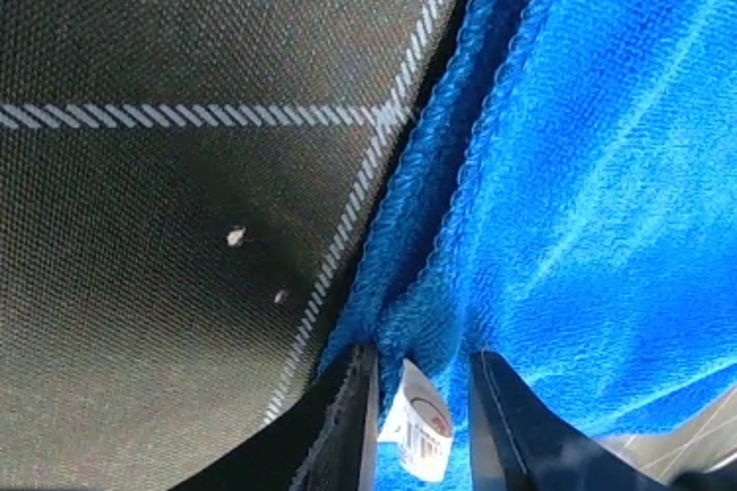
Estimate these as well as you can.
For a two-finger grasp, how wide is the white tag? 1.3 centimetres
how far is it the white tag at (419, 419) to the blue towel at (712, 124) 8.8 centimetres
